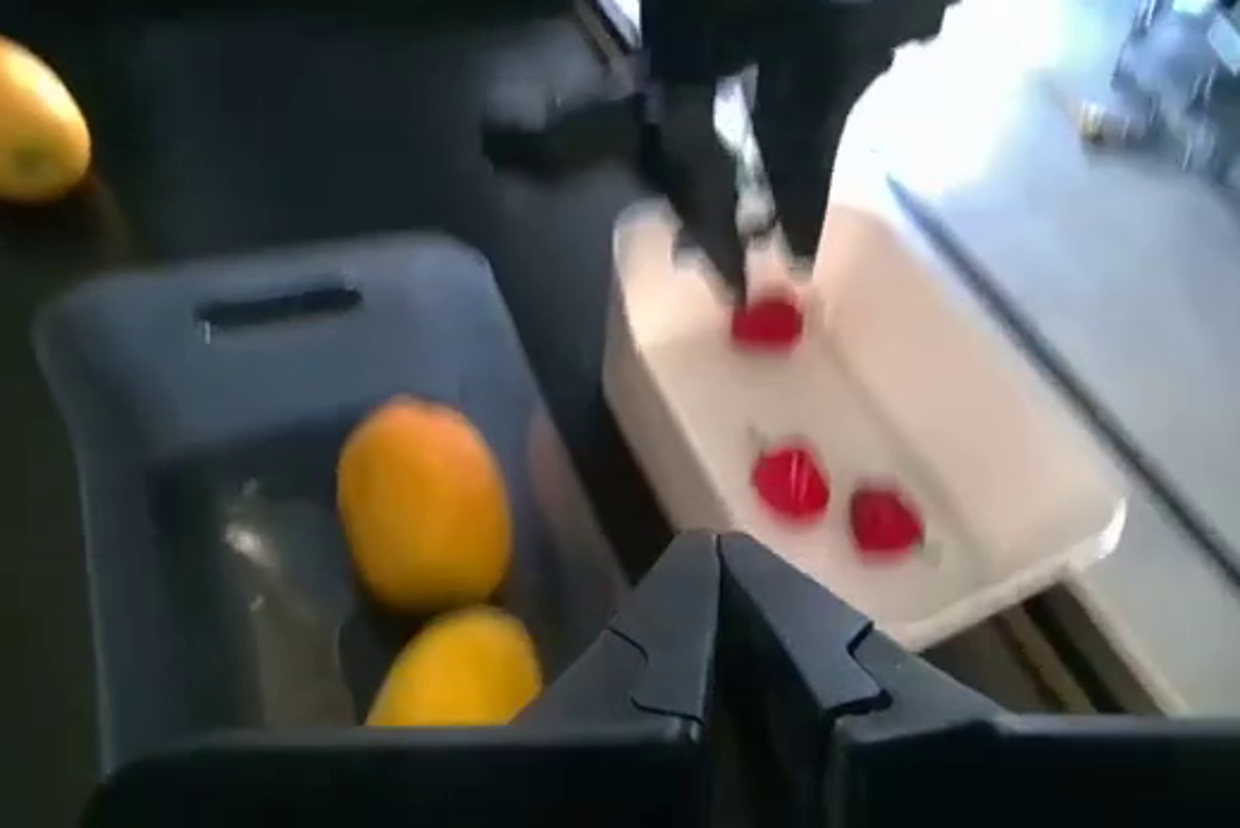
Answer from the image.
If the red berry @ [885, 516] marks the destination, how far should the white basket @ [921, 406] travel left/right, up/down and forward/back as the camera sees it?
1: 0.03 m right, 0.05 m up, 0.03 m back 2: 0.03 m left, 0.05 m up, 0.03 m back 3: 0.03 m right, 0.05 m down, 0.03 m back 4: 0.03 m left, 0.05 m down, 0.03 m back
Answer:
4
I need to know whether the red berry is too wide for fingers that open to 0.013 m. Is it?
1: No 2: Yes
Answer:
2
